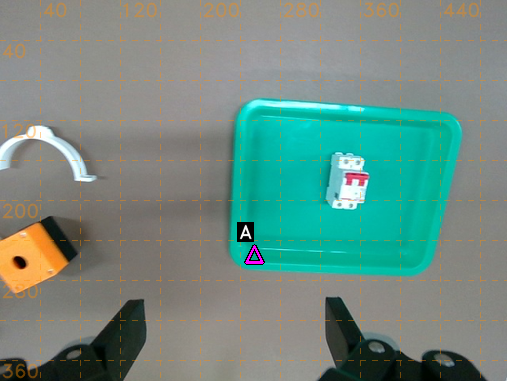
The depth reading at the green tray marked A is 499 mm.
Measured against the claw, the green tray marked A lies right.
